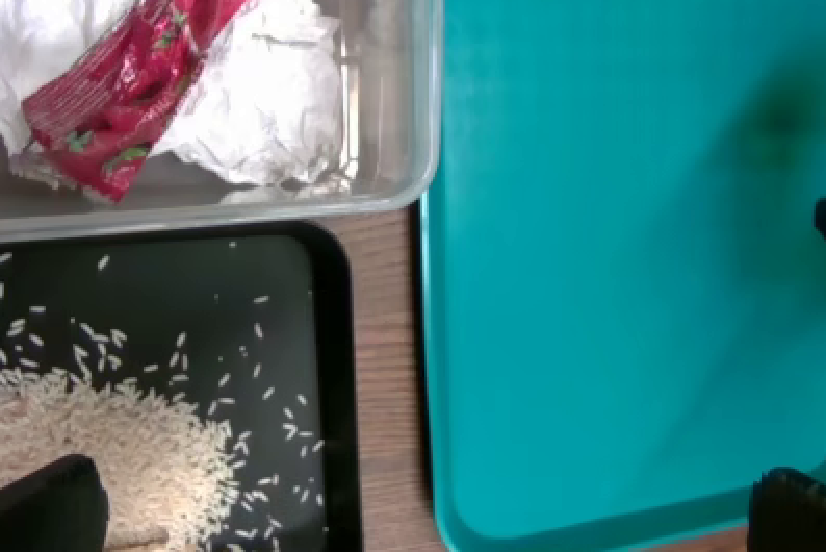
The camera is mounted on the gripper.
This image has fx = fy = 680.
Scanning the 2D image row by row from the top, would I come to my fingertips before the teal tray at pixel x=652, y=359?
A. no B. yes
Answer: A
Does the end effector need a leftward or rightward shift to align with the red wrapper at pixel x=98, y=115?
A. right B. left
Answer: B
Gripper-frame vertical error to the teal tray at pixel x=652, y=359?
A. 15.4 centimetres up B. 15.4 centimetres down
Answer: B
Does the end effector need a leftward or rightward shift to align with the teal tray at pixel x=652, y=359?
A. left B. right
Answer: B
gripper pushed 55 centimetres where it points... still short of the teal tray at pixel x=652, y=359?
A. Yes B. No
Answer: B
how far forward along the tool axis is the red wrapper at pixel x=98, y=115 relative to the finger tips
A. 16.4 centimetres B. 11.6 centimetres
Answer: A
